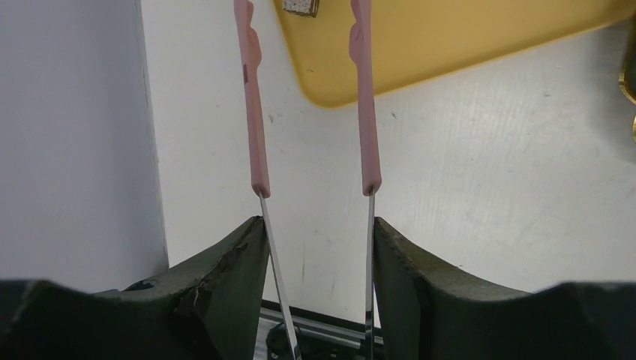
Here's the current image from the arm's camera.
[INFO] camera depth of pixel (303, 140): 367 millimeters
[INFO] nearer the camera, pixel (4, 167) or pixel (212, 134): Pixel (4, 167)
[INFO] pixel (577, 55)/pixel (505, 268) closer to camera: Pixel (577, 55)
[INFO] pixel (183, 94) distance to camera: 392 millimeters
